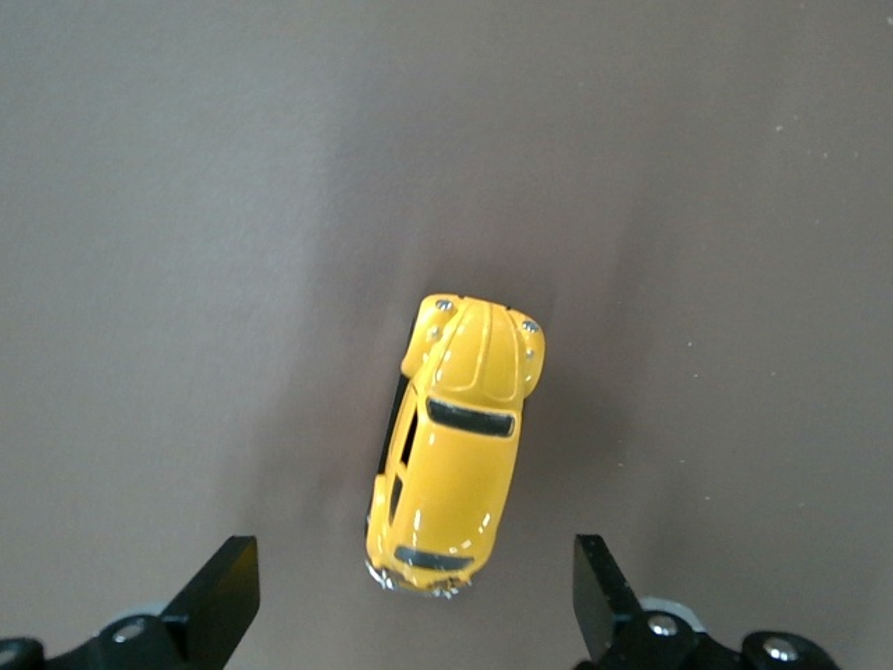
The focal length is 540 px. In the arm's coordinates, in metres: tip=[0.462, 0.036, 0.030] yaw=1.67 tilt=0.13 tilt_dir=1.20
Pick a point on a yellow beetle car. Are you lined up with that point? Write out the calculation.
Yellow beetle car: pixel (454, 447)
Going straight down, the gripper lands at: (415, 531)
Error right in the picture ≈ 0.013 m
Error up in the picture ≈ 0.027 m
Picture right, in the arm's axes = (cos(yaw), sin(yaw)) = (cos(1.67), sin(1.67)) = (-0.099, 0.995)
Picture up, in the arm's axes = (-sin(yaw), cos(yaw)) = (-0.995, -0.099)
Move = error right × picture right + error up × picture up = 0.013 × (-0.099, 0.995) + 0.027 × (-0.995, -0.099) = (-0.028, 0.010) m
Target = tip + move = (0.462, 0.036) + (-0.028, 0.010) = (0.434, 0.046) m
Length of the move = √((-0.028)² + 0.010²) = 0.030 m
Lined up (within 0.02 m)? 0.030 ≥ 0.02, so no
